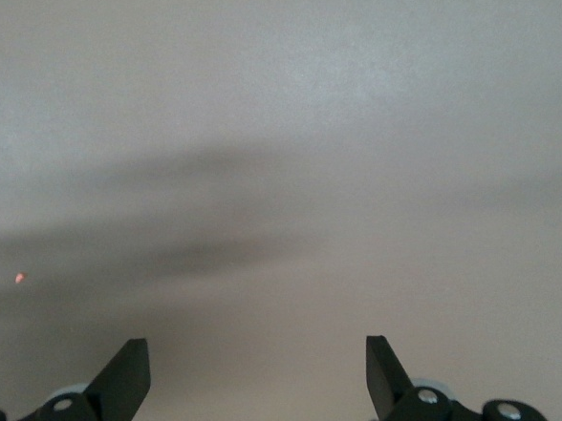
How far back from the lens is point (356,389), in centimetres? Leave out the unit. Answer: 46.9
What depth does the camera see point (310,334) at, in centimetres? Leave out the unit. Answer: 44.8
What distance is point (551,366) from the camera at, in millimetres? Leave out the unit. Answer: 464
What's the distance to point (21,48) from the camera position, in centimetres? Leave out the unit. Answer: 36.2
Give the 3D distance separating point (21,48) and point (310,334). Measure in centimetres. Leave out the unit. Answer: 43.5
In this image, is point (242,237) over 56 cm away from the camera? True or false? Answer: False
